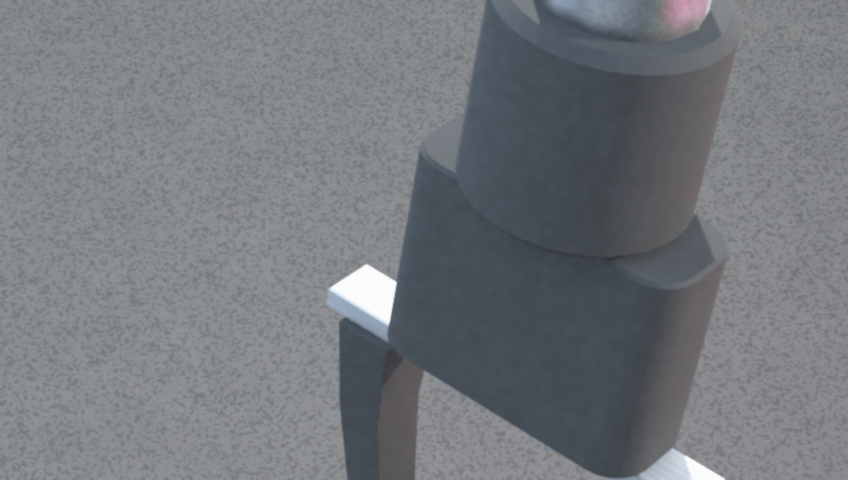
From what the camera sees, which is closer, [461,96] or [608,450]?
[608,450]

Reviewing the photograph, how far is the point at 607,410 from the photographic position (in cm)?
56.9

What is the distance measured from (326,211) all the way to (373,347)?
187.3 cm

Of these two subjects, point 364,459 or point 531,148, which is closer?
point 531,148

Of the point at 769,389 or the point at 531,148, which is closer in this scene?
the point at 531,148

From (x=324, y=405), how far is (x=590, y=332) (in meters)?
1.715

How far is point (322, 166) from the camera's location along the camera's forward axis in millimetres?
2547

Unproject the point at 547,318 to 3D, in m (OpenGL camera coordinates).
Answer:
(0.029, -0.018, -0.569)

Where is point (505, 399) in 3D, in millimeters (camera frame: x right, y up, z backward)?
(20, -38, -589)

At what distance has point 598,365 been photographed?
56.5 cm

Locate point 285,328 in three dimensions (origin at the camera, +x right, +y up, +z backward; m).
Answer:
(-0.133, -0.085, -2.349)

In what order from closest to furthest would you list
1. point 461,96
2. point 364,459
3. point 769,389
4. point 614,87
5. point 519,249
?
point 614,87, point 519,249, point 364,459, point 769,389, point 461,96

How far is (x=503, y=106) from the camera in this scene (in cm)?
53.5

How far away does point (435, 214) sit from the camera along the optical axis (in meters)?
0.578

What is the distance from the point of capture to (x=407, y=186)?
252.4cm

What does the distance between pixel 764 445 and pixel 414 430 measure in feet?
5.334

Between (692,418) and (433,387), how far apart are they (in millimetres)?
243

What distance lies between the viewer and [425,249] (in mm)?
585

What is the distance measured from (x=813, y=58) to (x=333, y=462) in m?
0.829

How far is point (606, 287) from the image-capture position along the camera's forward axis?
0.553 meters

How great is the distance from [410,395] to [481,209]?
102 millimetres

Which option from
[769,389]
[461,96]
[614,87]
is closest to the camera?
[614,87]

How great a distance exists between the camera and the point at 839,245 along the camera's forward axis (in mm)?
2465
